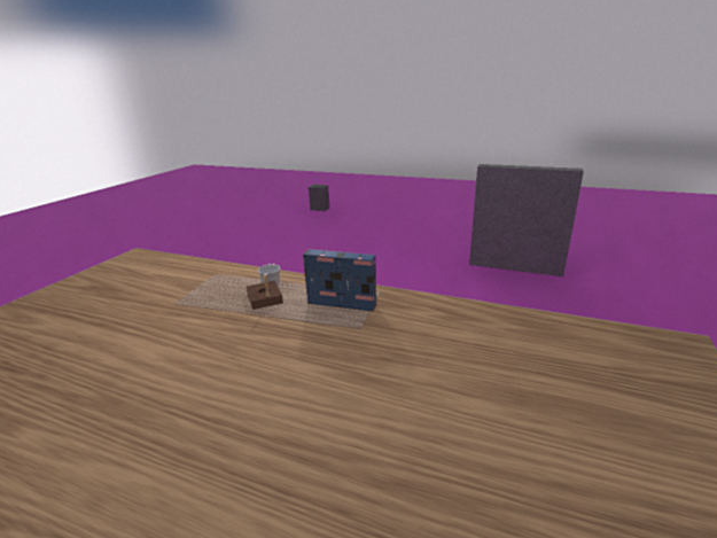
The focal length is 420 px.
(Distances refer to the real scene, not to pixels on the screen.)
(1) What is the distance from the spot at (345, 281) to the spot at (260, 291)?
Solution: 10.6 in
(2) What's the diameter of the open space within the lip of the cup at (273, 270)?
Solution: 2.4 in
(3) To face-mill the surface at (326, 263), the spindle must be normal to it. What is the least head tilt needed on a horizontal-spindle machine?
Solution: 0 deg
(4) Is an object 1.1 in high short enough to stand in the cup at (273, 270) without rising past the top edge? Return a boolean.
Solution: True
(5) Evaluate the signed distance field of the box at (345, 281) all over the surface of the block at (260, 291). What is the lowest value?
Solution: 2.7 in
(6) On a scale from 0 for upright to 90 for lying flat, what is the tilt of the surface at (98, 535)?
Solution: 90 deg
